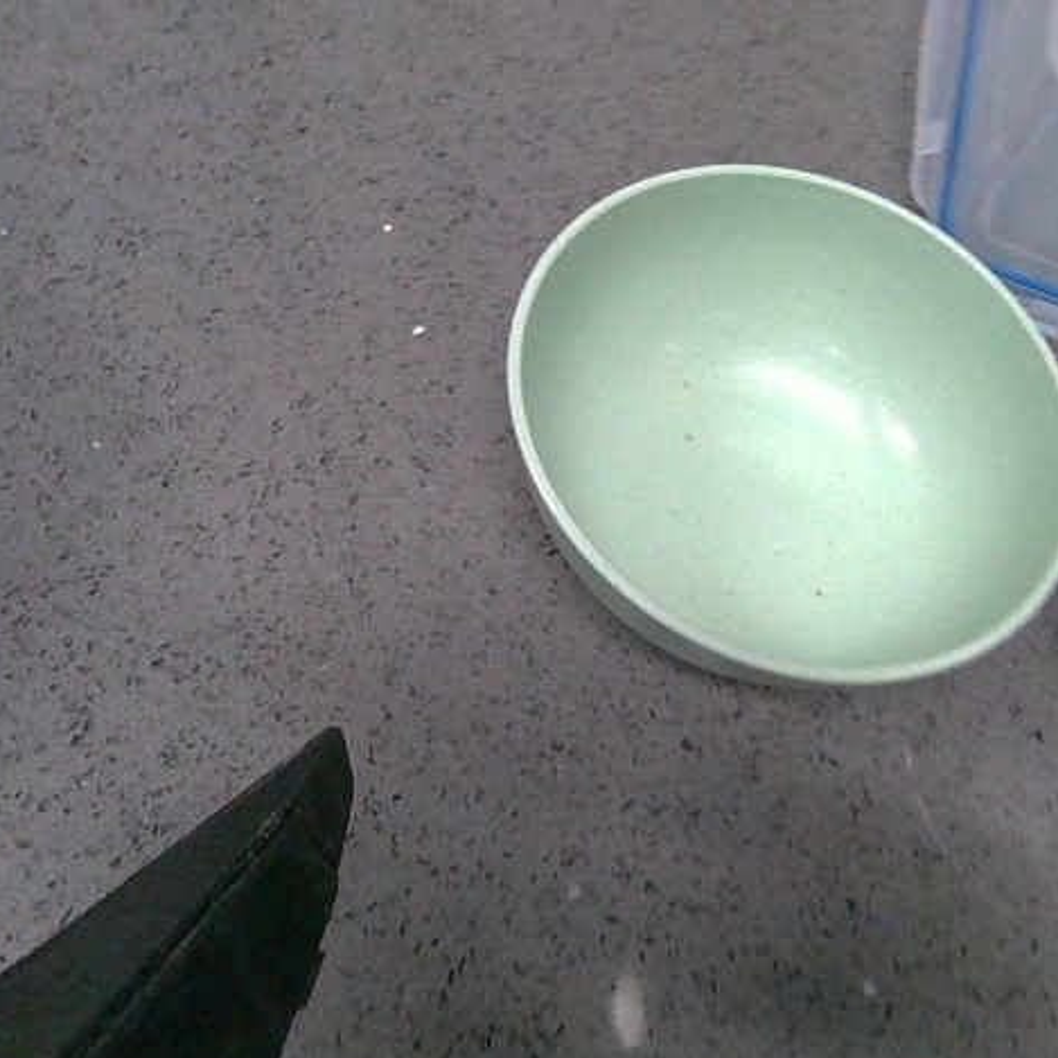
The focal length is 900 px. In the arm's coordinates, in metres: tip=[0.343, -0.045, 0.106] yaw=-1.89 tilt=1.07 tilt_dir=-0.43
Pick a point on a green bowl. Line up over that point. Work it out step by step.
Green bowl: pixel (799, 431)
Spot straight below the gripper: (563, 915)
Error right in the picture ≈ 0.061 m
Error up in the picture ≈ 0.131 m
Picture right, in the arm's axes = (cos(yaw), sin(yaw)) = (cos(-1.89), sin(-1.89)) = (-0.314, -0.949)
Picture up, in the arm's axes = (-sin(yaw), cos(yaw)) = (0.949, -0.314)
Move = error right × picture right + error up × picture up = 0.061 × (-0.314, -0.949) + 0.131 × (0.949, -0.314) = (0.105, -0.099) m
Target = tip + move = (0.343, -0.045) + (0.105, -0.099) = (0.448, -0.144) m
Length of the move = √(0.105² + (-0.099)²) = 0.144 m
Lined up before moving (within 0.02 m)? 0.144 ≥ 0.02, so no
